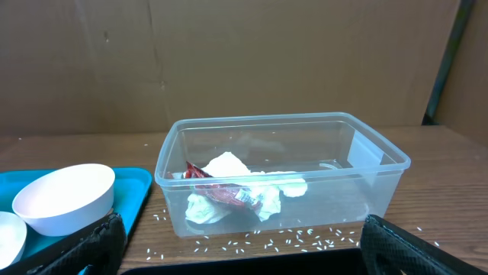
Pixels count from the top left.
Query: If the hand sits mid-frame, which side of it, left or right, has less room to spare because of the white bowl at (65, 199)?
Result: Left.
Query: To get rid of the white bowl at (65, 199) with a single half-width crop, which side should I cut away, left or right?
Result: Left.
